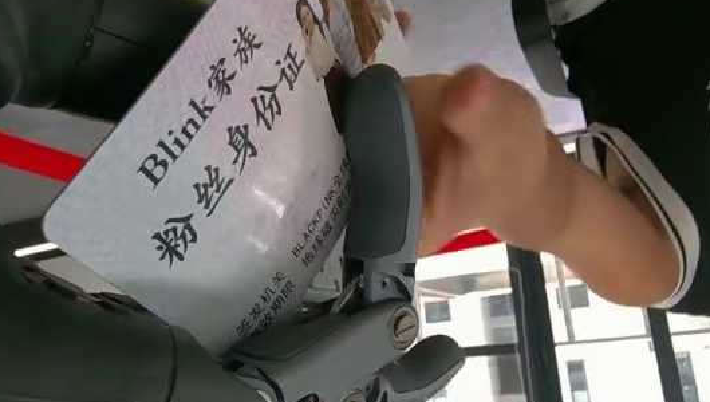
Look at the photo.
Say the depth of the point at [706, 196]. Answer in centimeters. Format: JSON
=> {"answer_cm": 62.2}
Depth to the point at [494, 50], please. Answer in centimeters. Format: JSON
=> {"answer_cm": 236.8}
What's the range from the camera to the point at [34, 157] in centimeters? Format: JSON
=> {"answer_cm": 83.7}
